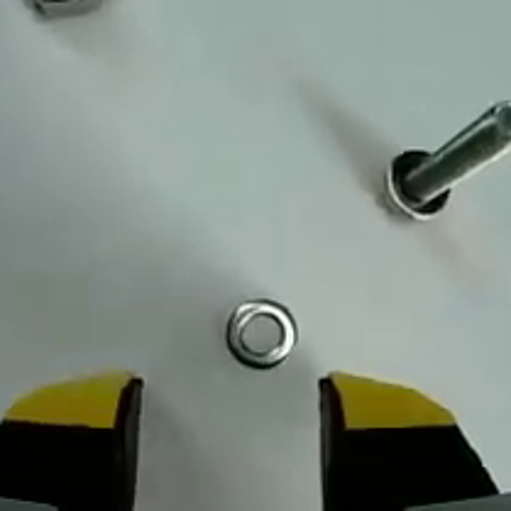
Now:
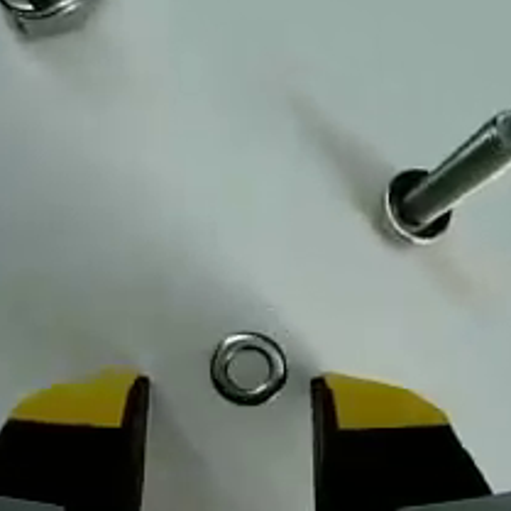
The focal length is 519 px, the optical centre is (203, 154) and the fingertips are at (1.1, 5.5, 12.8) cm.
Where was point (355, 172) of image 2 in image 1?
[360, 151]
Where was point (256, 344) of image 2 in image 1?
[269, 311]
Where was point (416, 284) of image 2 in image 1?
[416, 260]
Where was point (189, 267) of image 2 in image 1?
[196, 251]
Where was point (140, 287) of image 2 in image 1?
[150, 269]
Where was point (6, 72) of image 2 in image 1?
[20, 54]
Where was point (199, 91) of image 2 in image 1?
[211, 74]
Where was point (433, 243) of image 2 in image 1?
[433, 219]
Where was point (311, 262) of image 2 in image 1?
[317, 239]
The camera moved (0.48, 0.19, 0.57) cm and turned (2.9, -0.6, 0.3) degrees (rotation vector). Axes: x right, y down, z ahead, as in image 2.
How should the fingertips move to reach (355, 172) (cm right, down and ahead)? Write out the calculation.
Match in image 1: (360, 151)
Lens distortion: small
Corrected for the turn = (360, 151) rotated by (-2.9, 0.6, -0.3) degrees = (366, 176)
Parallax in x = 366 - 355 = 11 px
Pixels from centre = 366 - 203 = 163 px
Depth = (focal length * move right - pixels from centre * move ahead) / parallax = (519 * 0.48 - 163 * 0.57) / 11 = (249.12 - 92.91) / 11 = 156.21 / 11 = 14.2 cm
Right of the camera = (x - centre x) * depth / focal length = (355 - 203) * 14.2 / 519 = 4.2 cm
Down from the camera = (y - centre y) * depth / focal length = (172 - 154) * 14.2 / 519 = 0.5 cm
Offset = (right, down, depth) - fingertips = (4.2, 0.5, 14.2) - (1.1, 5.5, 12.8) = (3.1, -5.0, 1.4) cm
Is that point where the fingertips would close? no
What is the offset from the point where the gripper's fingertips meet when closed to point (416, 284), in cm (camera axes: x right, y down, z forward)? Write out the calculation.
Match in image 1: (416, 260)
Lens distortion: too large to triangulate
Depth ≈ 13.3 cm
Right of the camera ≈ 5.9 cm
Down from the camera ≈ 3.6 cm
Offset = (right, down, depth) - fingertips = (5.9, 3.6, 13.3) - (1.1, 5.5, 12.8) = (4.8, -1.9, 0.5) cm
Is that point where the fingertips would close? no
